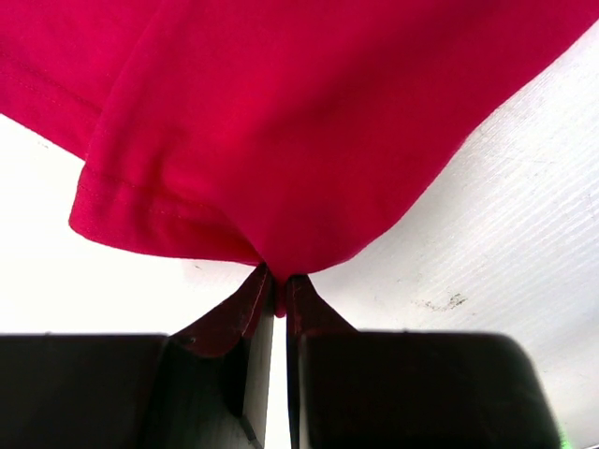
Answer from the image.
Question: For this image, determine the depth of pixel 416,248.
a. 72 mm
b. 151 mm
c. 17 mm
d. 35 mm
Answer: b. 151 mm

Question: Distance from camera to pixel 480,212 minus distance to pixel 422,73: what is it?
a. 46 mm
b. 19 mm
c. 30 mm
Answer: c. 30 mm

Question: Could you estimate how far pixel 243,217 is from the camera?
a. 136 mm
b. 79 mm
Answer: a. 136 mm

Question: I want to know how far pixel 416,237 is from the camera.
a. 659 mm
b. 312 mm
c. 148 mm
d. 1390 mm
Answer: c. 148 mm

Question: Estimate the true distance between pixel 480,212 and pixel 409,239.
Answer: 28 mm

